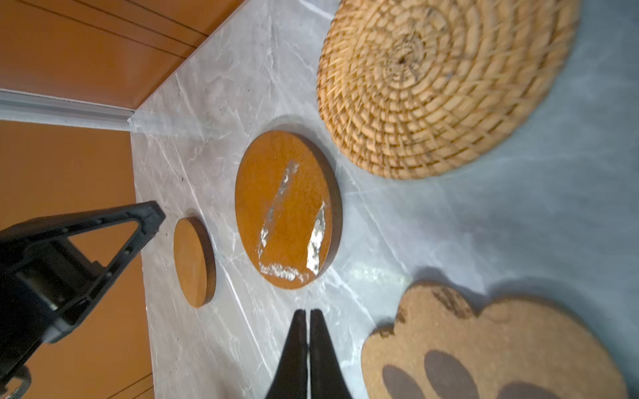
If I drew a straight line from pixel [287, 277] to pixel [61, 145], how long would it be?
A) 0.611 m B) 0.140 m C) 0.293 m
A)

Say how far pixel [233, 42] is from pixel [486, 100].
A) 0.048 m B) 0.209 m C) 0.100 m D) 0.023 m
B)

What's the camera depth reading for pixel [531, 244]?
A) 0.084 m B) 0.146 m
A)

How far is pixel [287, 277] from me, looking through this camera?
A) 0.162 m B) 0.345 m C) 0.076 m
A)

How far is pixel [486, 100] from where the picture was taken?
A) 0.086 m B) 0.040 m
A)

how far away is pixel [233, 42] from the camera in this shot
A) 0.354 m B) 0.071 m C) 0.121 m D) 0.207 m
D)

